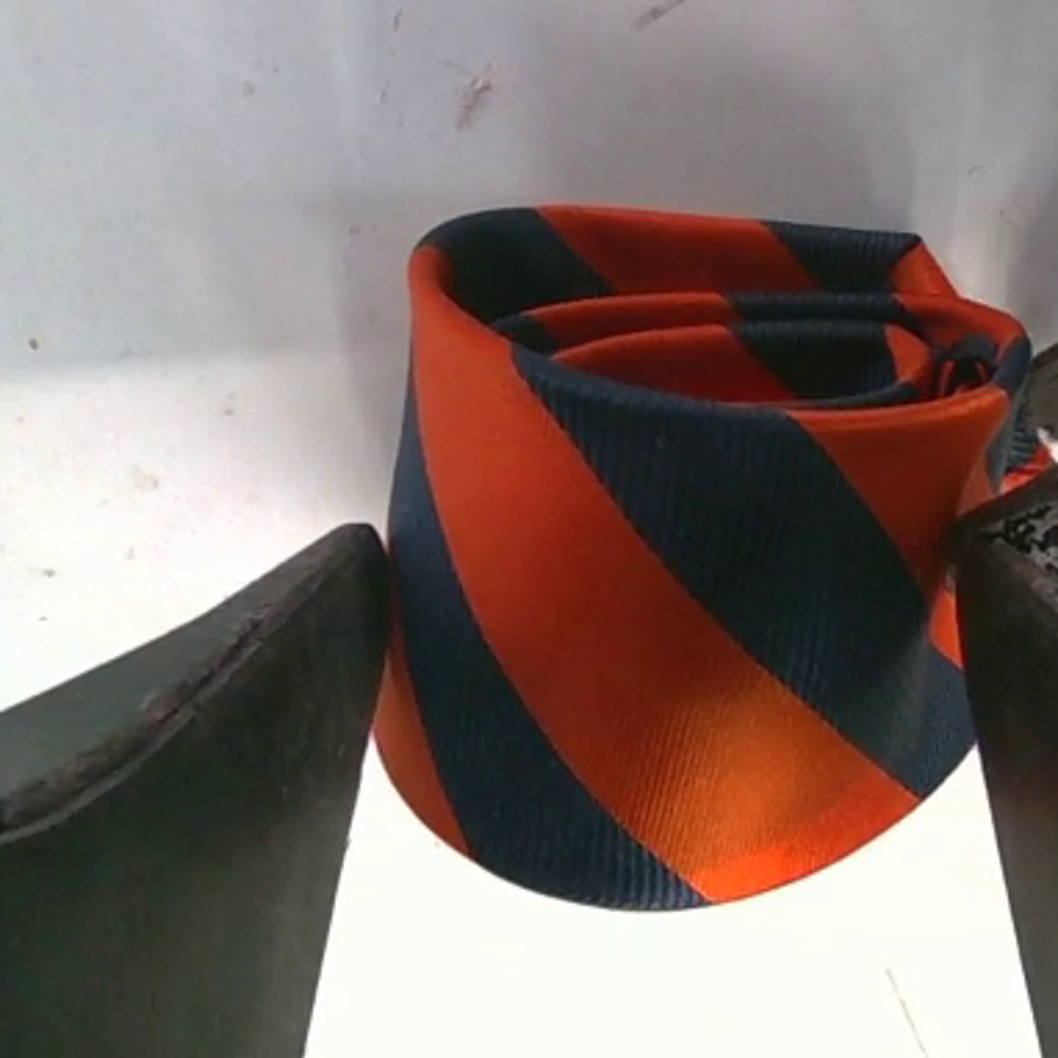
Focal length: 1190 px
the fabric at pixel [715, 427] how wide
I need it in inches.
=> Close to 2.6in.
